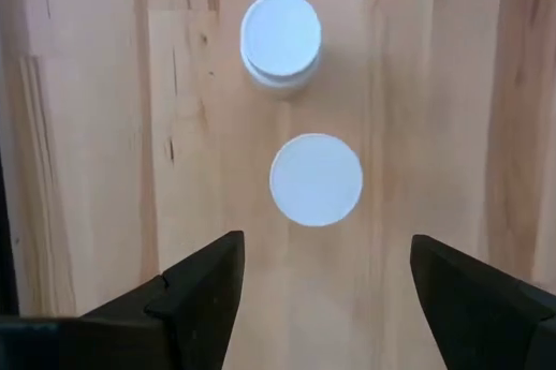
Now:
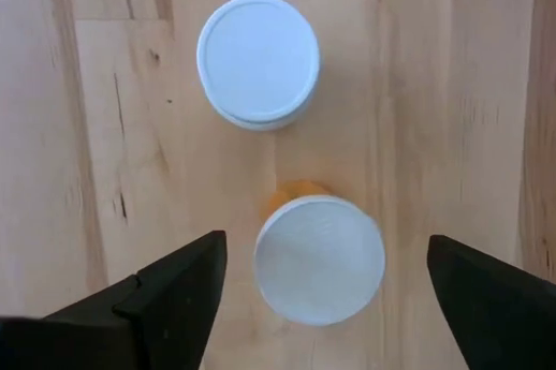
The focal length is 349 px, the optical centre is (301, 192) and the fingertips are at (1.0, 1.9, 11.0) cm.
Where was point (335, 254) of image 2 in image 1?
[327, 174]
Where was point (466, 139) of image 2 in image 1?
[440, 116]
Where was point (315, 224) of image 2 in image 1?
[313, 152]
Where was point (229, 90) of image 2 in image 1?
[260, 51]
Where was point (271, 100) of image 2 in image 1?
[287, 61]
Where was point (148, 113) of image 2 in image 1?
[196, 80]
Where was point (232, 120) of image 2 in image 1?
[260, 78]
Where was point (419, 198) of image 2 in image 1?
[401, 161]
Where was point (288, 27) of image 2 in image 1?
[301, 13]
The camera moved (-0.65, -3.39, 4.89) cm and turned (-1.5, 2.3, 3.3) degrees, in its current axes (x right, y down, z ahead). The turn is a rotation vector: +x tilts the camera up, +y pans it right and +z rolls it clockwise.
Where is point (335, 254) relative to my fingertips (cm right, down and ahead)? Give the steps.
Match in image 1: (327, 174)
Lens distortion: small
With the camera's turn undone = (327, 174) rotated by (1.5, -2.3, -3.3) degrees = (312, 164)
Shift in y = 164 - 254 = -90 px
Pixels from centre = 164 - 192 = -28 px
Depth = (focal length × move down - pixels from centre × move ahead) / shift = (349 × (-3.39) - (-28) × 4.89) / (-90) = (-1183.11 - (-136.92)) / (-90) = -1046.19 / (-90) = 11.6 cm
Right of the camera = (x - centre x) × depth / focal length = (335 - 301) × 11.6 / 349 = 1.1 cm
Down from the camera = (y - centre y) × depth / focal length = (254 - 192) × 11.6 / 349 = 2.1 cm
Offset = (right, down, depth) - fingertips = (1.1, 2.1, 11.6) - (1.0, 1.9, 11.0) = (0.1, 0.2, 0.6) cm
Between the fingers? maybe
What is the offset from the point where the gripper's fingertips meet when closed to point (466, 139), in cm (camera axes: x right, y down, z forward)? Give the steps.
Match in image 1: (440, 116)
Lens distortion: small
With the camera's turn undone = (440, 116) rotated by (1.5, -2.3, -3.3) degrees = (420, 100)
Shift in x = 420 - 466 = -46 px
Pixels from centre = 420 - 301 = 119 px
Depth = (focal length × move right - pixels from centre × move ahead) / shift = (349 × (-0.65) - 119 × 4.89) / (-46) = (-226.85 - 581.91) / (-46) = -808.76 / (-46) = 17.6 cm
Right of the camera = (x - centre x) × depth / focal length = (466 - 301) × 17.6 / 349 = 8.3 cm
Down from the camera = (y - centre y) × depth / focal length = (139 - 192) × 17.6 / 349 = -2.7 cm
Offset = (right, down, depth) - fingertips = (8.3, -2.7, 17.6) - (1.0, 1.9, 11.0) = (7.3, -4.6, 6.6) cm
Between the fingers? no
